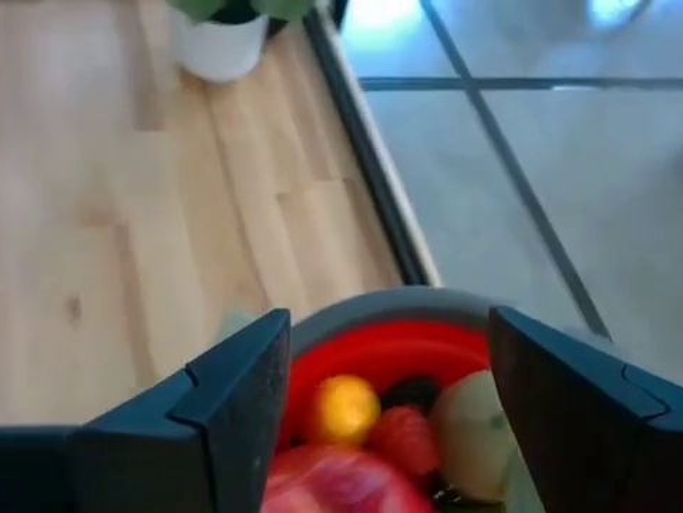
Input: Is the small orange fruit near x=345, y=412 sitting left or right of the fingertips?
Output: From what I can see, left.
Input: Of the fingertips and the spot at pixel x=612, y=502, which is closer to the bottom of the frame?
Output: The spot at pixel x=612, y=502 is nearer the bottom of the frame than the fingertips.
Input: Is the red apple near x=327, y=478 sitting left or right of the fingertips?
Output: From what I can see, left.
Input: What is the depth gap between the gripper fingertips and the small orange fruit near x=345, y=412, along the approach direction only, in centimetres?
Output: About 4.6 centimetres along the axis.
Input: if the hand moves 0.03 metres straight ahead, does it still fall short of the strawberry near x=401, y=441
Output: yes
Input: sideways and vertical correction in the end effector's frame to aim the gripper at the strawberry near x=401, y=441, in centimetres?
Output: Move 0.7 centimetres to the right and 7.4 centimetres down.
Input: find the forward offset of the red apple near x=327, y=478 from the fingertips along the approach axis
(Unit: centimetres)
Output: Close to 1.5 centimetres.
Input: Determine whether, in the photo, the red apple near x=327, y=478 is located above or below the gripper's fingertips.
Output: The red apple near x=327, y=478 appears below the gripper's fingertips in the photo.
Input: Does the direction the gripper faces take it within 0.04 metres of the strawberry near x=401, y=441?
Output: no
